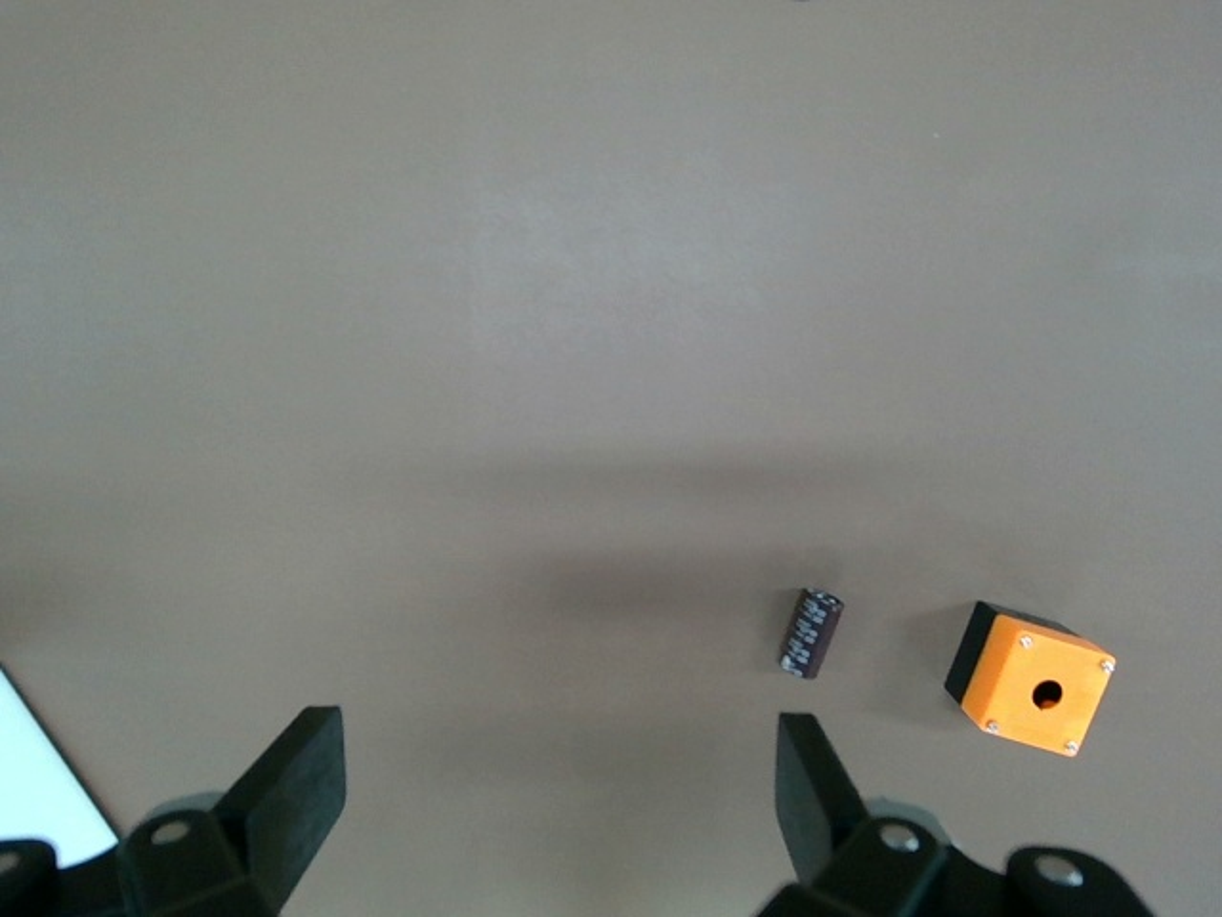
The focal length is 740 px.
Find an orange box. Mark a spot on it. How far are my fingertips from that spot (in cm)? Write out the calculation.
Where the fingertips would meet: at (566, 730), depth ≈ 16.4 cm
Orange box: at (1028, 679), depth ≈ 50.6 cm
Forward = object depth − fingertip depth = 50.6 − 16.4 = 34.2 cm
Right of the fingertips ≈ 29.6 cm
Down from the fingertips ≈ 9.0 cm
Distance = √(forward² + right² + down²) = √(34.2² + 29.6² + 9.0²) = 46.1 cm
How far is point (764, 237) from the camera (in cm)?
52.5
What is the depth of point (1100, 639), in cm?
56.5
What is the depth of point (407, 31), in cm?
50.9
